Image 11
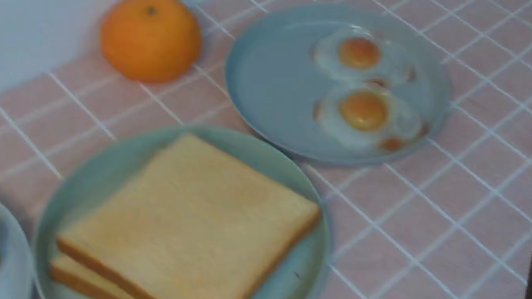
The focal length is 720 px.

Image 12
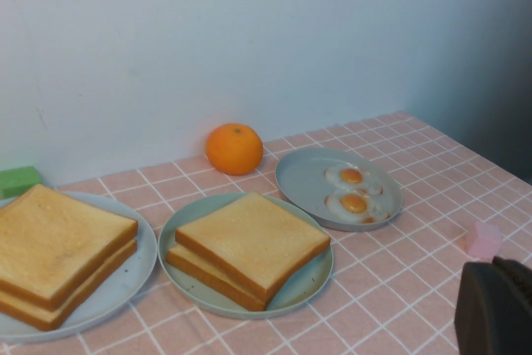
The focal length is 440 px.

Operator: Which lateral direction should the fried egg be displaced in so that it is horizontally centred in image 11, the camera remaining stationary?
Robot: Left.
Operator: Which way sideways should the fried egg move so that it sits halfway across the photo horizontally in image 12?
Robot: Left.
